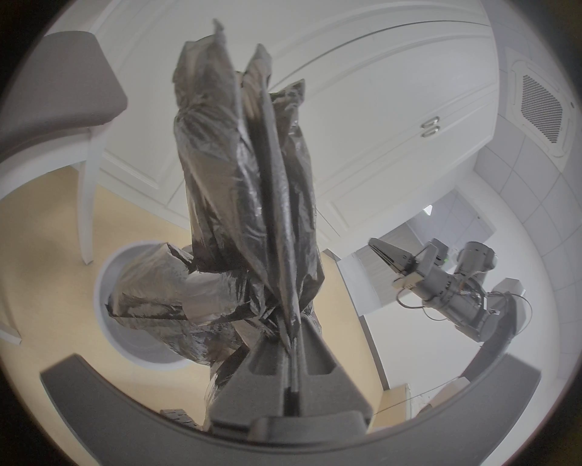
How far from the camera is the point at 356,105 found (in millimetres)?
349

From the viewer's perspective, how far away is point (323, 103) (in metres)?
0.338

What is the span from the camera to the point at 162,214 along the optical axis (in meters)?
0.486

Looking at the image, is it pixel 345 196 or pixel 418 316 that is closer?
pixel 345 196

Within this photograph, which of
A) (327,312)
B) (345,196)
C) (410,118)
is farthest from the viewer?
(327,312)

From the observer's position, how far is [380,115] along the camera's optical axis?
380 millimetres

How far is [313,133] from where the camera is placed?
1.326ft

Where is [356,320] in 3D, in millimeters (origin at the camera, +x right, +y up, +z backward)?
(914, -1205, -1897)

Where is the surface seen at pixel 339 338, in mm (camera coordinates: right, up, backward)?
(429, -927, -1190)

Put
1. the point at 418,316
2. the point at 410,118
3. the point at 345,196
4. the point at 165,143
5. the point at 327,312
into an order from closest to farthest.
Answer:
the point at 165,143
the point at 410,118
the point at 345,196
the point at 327,312
the point at 418,316

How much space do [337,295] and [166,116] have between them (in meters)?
2.027

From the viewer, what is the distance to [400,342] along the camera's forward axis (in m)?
1.562

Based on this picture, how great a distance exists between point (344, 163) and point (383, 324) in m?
2.310

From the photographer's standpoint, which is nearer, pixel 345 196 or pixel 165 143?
pixel 165 143

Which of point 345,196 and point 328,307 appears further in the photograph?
point 328,307

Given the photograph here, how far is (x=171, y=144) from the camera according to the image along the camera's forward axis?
1.053 feet

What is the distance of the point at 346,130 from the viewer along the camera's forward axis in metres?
0.412

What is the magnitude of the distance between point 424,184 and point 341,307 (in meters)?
1.500

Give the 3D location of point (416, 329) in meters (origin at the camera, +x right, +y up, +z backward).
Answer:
(1.689, -1.286, -1.538)

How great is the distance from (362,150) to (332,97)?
0.715 ft

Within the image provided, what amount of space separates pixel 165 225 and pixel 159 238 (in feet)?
0.204

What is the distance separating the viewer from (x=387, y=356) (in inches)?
60.69

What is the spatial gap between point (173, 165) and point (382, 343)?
2678mm
